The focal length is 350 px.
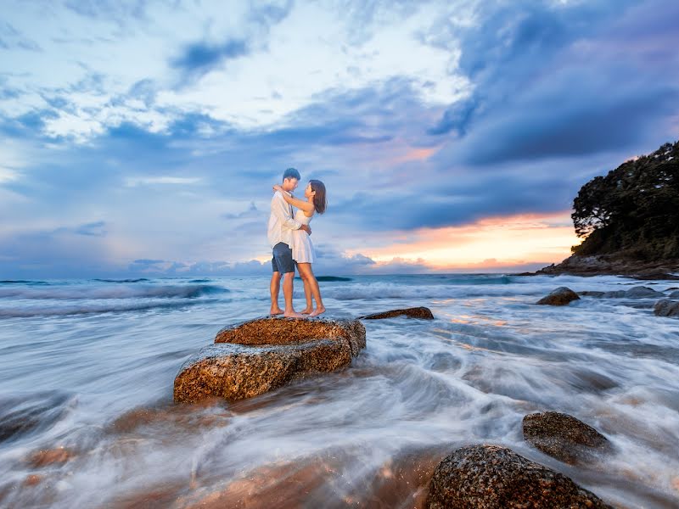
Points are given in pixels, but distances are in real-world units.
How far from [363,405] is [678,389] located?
3325 millimetres

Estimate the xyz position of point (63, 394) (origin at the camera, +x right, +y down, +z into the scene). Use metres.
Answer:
(-3.04, 1.55, 3.79)

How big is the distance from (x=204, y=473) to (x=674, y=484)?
2.75 m

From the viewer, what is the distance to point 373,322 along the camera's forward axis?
827 centimetres

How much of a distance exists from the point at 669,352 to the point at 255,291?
23285 mm

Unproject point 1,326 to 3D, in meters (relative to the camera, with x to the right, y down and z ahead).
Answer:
(-9.44, 2.01, 9.54)

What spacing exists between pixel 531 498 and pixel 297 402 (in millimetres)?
2197

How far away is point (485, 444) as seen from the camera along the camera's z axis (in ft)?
6.46

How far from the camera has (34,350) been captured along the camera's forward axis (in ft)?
20.8

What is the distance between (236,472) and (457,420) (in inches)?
73.3

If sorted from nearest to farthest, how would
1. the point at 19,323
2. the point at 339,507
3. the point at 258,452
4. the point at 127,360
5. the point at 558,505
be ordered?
the point at 558,505 → the point at 339,507 → the point at 258,452 → the point at 127,360 → the point at 19,323

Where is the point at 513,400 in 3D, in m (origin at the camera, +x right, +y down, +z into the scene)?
(1.64, 1.40, 3.44)

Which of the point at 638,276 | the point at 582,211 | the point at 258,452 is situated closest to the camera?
the point at 258,452

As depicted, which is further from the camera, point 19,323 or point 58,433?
point 19,323

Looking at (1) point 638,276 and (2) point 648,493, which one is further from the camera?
(1) point 638,276

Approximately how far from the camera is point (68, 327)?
928 centimetres

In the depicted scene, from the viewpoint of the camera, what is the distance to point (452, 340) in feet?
21.1

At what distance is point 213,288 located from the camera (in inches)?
1009

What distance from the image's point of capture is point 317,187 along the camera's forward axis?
532 centimetres

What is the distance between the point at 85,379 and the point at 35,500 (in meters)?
2.93

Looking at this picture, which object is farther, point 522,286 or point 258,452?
point 522,286

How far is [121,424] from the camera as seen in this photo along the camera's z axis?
2.92 metres

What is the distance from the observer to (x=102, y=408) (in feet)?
11.0
